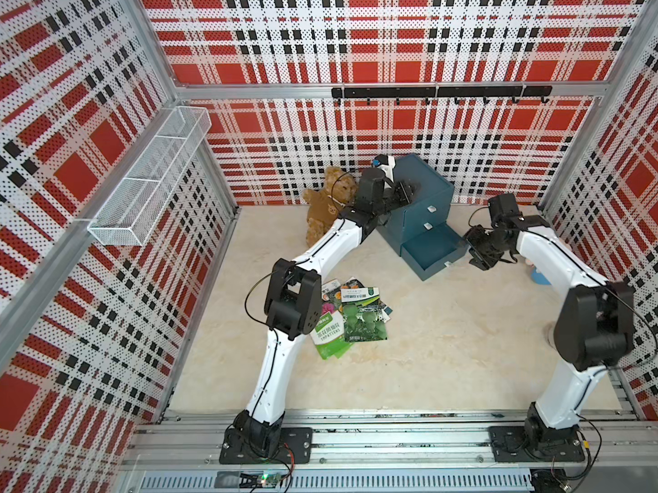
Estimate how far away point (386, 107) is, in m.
0.988
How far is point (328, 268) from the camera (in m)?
0.649
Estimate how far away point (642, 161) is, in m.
0.832
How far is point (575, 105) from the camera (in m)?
0.974
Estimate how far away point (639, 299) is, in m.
0.846
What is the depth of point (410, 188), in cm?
93.7
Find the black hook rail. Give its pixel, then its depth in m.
(544, 92), 0.909 m
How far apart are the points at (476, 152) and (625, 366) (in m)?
0.752
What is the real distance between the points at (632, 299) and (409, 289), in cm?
60.6
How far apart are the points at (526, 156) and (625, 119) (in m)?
0.284
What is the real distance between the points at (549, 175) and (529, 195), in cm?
10.0
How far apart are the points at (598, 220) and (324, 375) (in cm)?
91.4
